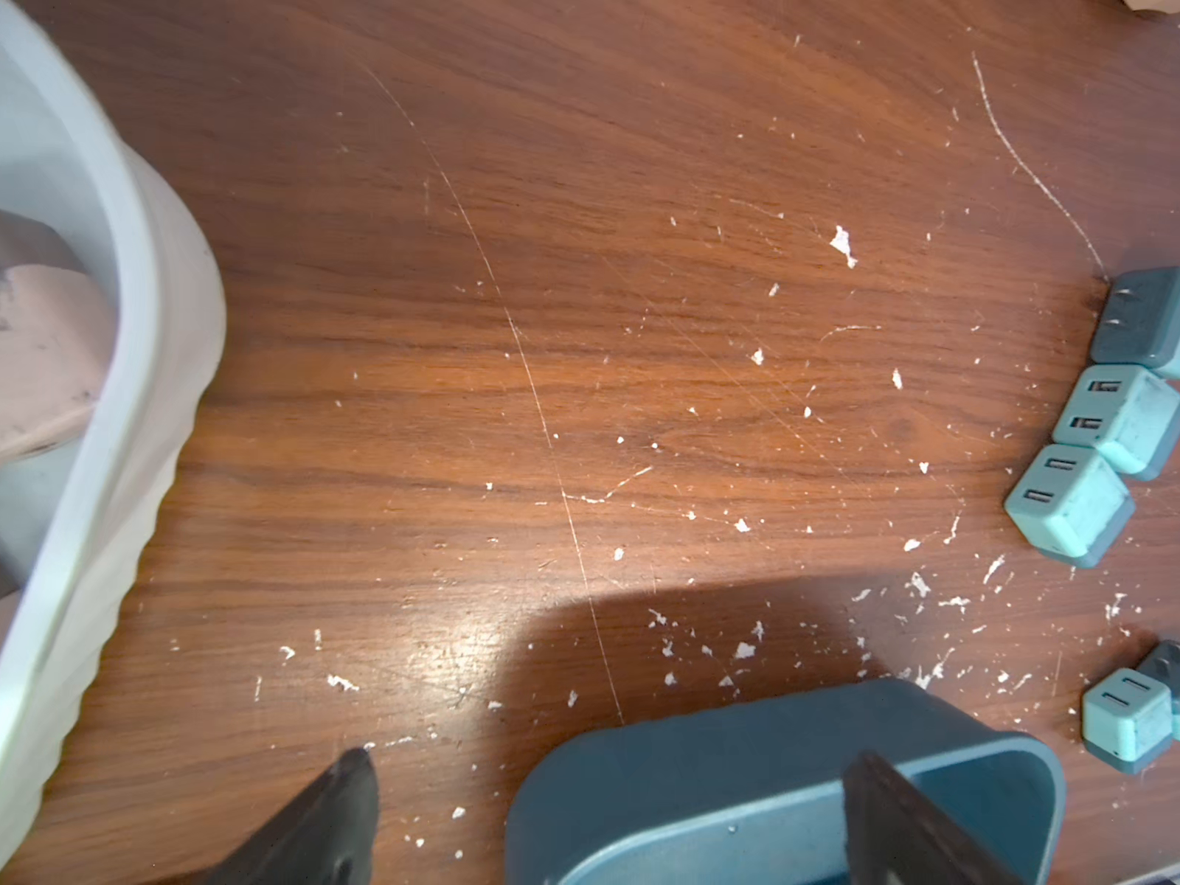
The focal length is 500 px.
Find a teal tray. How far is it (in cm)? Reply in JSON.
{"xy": [739, 773], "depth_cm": 17.7}
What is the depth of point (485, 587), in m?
0.187
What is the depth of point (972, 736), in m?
0.198
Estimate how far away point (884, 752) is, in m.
0.186
